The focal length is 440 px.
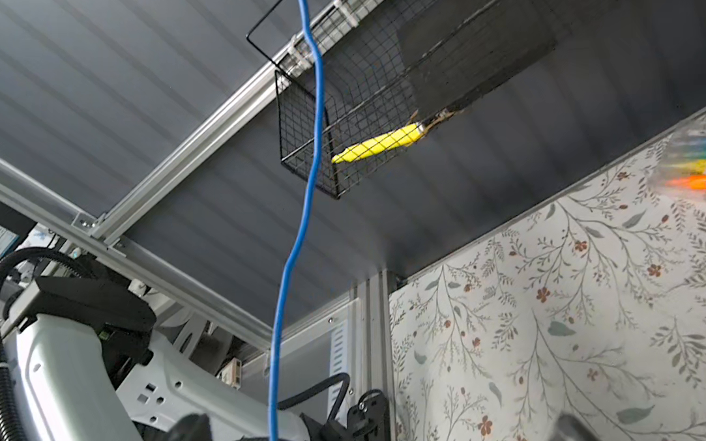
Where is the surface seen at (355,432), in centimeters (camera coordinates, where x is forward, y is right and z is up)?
(61.4, 0.6, -26.6)

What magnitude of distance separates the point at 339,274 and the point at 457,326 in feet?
0.848

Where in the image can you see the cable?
(317,113)

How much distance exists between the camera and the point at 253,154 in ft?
2.084

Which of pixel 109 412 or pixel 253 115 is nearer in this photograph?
pixel 109 412

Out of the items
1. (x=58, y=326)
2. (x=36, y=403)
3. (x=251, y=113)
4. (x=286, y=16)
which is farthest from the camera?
(x=251, y=113)

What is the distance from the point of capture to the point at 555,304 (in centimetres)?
53.0

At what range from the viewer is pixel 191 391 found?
44.1cm

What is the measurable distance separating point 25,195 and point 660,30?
890 mm

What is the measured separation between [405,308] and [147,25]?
509 mm

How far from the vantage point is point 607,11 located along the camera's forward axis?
1.583 feet

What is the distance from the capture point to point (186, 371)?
0.448 meters

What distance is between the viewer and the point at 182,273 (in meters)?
0.813

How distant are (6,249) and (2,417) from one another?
0.627 meters

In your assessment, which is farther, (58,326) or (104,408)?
(58,326)

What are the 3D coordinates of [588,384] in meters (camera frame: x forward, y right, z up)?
(0.458, 0.249, -0.160)

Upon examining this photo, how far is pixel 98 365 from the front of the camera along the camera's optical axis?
13.61 inches

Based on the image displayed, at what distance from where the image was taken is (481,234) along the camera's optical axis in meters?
0.729
